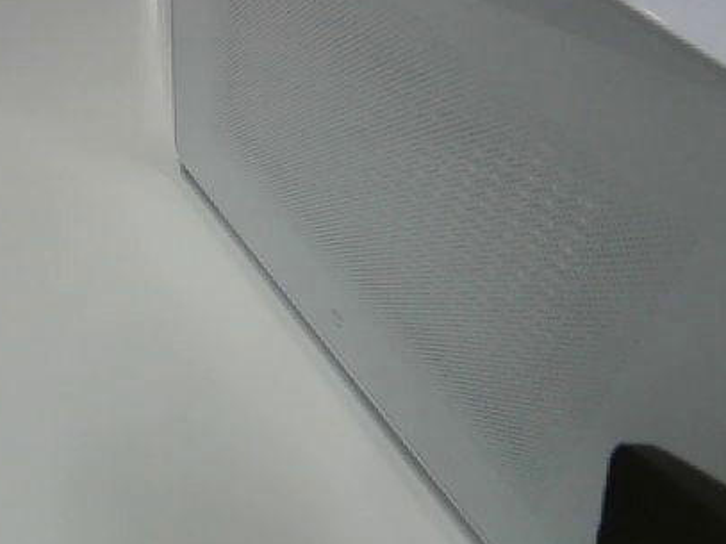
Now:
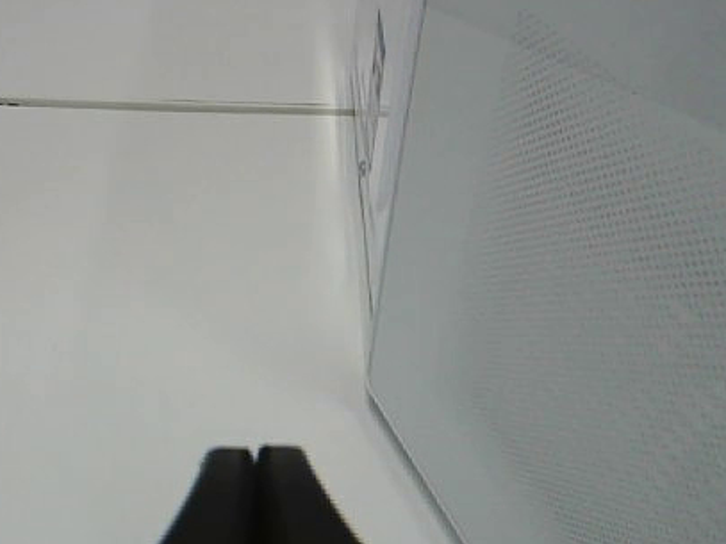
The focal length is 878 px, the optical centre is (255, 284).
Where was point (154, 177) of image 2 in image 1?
[11, 36]
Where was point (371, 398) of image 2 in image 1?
[182, 166]
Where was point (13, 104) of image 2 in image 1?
out of view
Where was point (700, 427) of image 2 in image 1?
[316, 85]
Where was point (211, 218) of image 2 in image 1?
[59, 62]
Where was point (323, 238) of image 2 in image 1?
[147, 71]
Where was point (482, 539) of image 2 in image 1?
[250, 233]
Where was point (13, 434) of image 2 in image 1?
out of view
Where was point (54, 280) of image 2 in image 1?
out of view
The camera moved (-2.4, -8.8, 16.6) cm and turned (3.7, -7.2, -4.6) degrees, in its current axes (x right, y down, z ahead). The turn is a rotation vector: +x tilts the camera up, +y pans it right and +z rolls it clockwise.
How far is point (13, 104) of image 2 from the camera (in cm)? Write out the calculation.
Match in image 1: out of view, so can't triangulate
Depth by eye ≈ 57.4 cm
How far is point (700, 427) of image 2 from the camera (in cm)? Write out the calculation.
Match in image 1: (316, 85)
Lens distortion: small
Without the rotation = (316, 85) rotated by (-3.7, 7.2, 4.6) degrees = (441, 151)
Parallax in y = 151 - 427 = -276 px
Pixels from centre = 151 - 284 = -133 px
Depth = (focal length × move down - pixels from centre × move ahead) / parallax = (878 × (-8.8) - (-133) × 16.6) / (-276) = (-7726.4 - (-2207.8)) / (-276) = -5518.6 / (-276) = 20.0 cm
